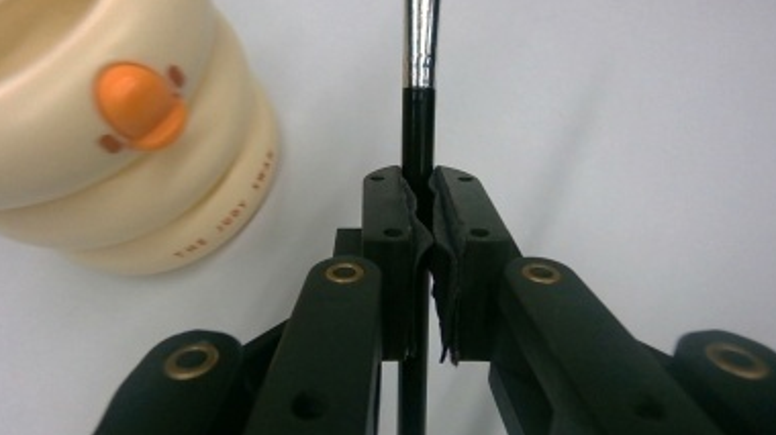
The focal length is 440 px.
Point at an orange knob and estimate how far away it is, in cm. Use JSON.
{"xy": [143, 107], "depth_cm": 10.2}
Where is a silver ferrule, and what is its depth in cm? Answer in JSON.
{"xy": [419, 64], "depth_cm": 9.2}
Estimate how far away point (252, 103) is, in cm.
16.0
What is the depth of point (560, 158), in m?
0.187
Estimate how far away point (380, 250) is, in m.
0.083
